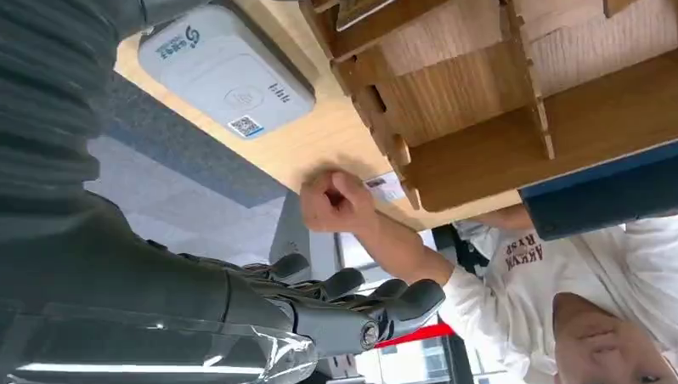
pixel (390,202) camera range (cm): 60.1
depth of pixel (606,348) (cm): 58.3
pixel (649,200) distance to camera (cm): 40.8
farthest of pixel (556,104) and pixel (636,279): pixel (636,279)
farther target (pixel (621,267), pixel (347,9)): pixel (621,267)
